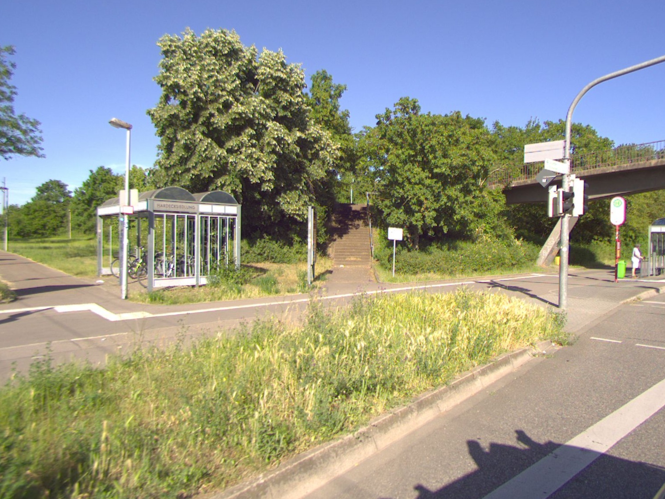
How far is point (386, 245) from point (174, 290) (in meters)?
12.3

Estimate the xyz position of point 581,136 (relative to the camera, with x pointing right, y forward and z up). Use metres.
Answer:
(18.01, 31.20, 7.85)

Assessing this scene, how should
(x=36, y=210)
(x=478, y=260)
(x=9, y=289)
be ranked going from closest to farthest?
(x=9, y=289), (x=478, y=260), (x=36, y=210)

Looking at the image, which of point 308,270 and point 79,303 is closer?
point 79,303

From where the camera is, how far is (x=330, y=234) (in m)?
26.9

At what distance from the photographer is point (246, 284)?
1330 centimetres

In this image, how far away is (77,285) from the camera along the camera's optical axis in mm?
14127

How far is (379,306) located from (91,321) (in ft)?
19.1

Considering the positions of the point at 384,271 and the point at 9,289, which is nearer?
the point at 9,289

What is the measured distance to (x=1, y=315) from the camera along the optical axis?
30.5 ft

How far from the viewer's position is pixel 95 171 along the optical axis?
6384 centimetres

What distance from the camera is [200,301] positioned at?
11.4 m

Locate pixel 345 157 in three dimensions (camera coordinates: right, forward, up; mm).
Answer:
(782, 25321, 5147)

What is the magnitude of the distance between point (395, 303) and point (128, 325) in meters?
4.92

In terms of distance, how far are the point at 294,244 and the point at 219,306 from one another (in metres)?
11.1

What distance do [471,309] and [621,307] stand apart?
717cm

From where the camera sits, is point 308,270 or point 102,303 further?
point 308,270

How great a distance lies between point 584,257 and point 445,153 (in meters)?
19.3

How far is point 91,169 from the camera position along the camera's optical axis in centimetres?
6515

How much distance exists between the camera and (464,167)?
18.6 m

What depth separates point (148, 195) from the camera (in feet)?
43.4

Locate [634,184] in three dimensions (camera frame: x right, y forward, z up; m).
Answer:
(16.38, 23.35, 3.41)

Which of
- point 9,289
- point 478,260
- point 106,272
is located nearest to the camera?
point 9,289
